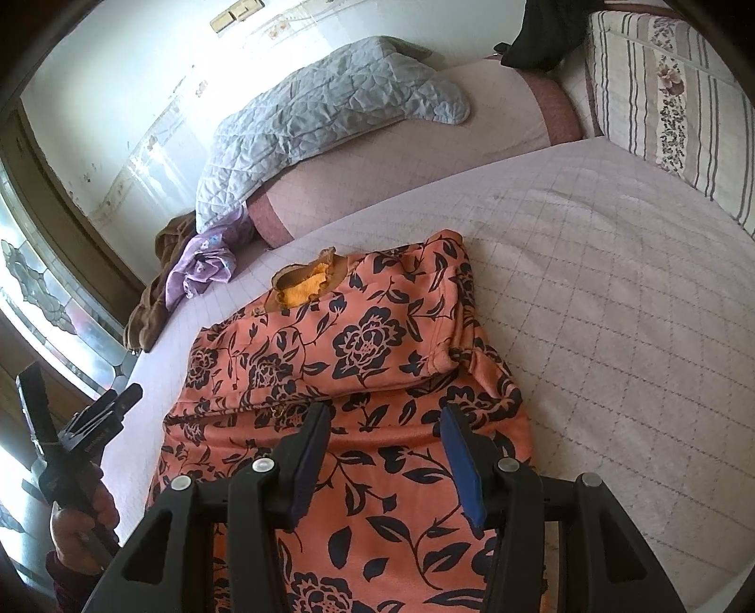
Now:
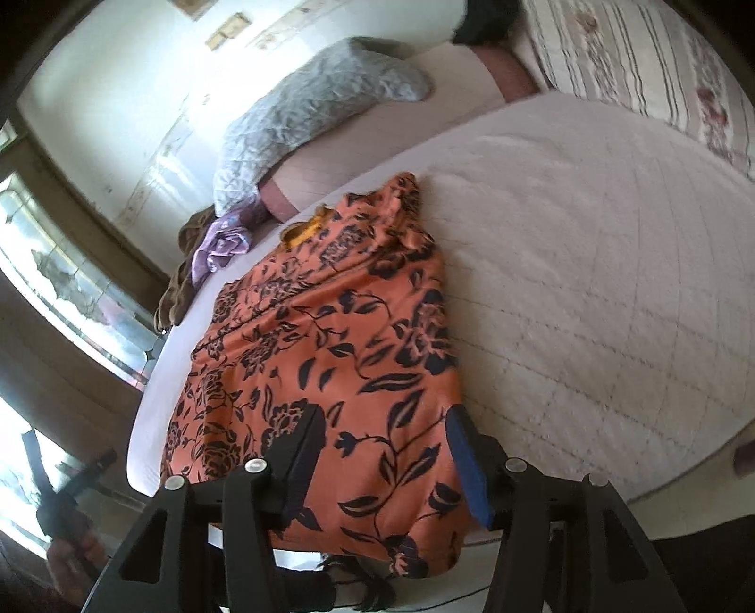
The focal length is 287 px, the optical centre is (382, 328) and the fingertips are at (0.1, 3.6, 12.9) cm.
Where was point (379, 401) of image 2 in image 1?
out of view
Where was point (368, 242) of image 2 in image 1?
[411, 347]
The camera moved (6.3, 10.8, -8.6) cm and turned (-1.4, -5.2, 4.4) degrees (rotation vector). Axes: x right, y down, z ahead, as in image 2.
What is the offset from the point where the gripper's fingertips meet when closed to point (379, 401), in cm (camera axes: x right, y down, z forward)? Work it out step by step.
Same point in image 1: out of view, so can't triangulate
Depth by eye ≈ 18.5 cm
Right of the camera = (x - centre x) × depth / focal length = (379 - 382) × 18.5 / 287 = -0.2 cm
Down from the camera = (y - centre y) × depth / focal length = (401 - 328) × 18.5 / 287 = 4.7 cm
Offset = (right, down, depth) - fingertips = (-0.2, 4.7, 18.5) - (0.1, 3.6, 12.9) = (-0.3, 1.1, 5.6) cm
Is that point where the fingertips would close? no
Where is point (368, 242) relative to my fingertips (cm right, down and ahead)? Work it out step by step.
Same point in image 1: (411, 347)
Lens distortion: small
Without the rotation = (411, 347) rotated by (1.4, 5.2, -4.4) degrees = (439, 337)
Parallax in y = 337 - 242 = 95 px
Pixels from centre = 337 - 328 = 9 px
Depth = (focal length × move down - pixels from centre × move ahead) / parallax = (287 × 10.8 - 9 × (-8.6)) / 95 = (3099.6 - (-77.4)) / 95 = 3177 / 95 = 33.4 cm
Right of the camera ≈ -1.7 cm
Down from the camera ≈ -10.4 cm
Offset = (right, down, depth) - fingertips = (-1.7, -10.4, 33.4) - (0.1, 3.6, 12.9) = (-1.8, -14.0, 20.5) cm
Is that point where the fingertips would close? no
